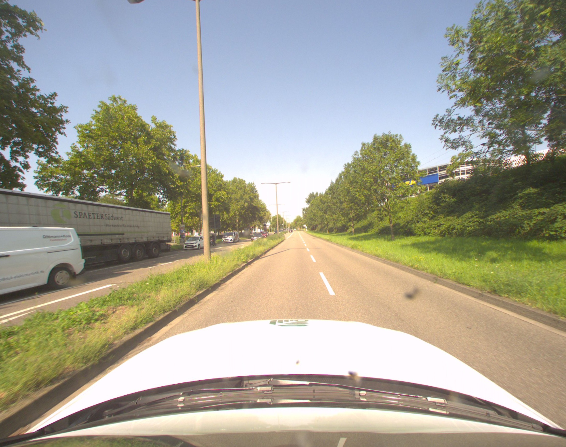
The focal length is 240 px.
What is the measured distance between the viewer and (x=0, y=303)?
6.00m

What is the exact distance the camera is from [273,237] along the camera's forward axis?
3051 cm

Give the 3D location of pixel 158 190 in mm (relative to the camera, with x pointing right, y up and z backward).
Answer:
(-12717, 3260, -24654)

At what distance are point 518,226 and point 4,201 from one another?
849 inches

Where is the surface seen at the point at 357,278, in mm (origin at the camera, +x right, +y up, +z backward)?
(2352, -1704, -7435)

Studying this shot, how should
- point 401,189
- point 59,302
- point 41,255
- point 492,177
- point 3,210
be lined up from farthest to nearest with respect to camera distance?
point 492,177
point 401,189
point 3,210
point 41,255
point 59,302

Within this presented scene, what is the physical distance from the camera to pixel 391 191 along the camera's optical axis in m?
20.3

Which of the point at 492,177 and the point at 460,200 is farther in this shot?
the point at 460,200

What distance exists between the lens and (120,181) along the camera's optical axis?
19209 mm

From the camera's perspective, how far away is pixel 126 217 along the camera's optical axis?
14878 mm

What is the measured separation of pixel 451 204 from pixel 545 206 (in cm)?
856

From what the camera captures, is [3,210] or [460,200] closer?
[3,210]

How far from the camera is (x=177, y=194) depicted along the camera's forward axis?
21.6 meters

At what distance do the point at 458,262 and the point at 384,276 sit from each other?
10.6ft

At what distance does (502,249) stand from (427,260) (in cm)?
344

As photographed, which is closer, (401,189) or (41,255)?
(41,255)

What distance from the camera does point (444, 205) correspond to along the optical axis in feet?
68.0

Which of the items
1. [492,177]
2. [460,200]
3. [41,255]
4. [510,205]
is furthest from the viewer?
[460,200]

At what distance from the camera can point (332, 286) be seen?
6.55m

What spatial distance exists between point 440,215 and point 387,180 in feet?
17.7

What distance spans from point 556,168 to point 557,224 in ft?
22.7

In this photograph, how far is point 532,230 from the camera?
10.5 meters

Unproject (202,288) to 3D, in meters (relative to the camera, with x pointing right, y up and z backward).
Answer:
(-1.94, -1.57, -5.77)
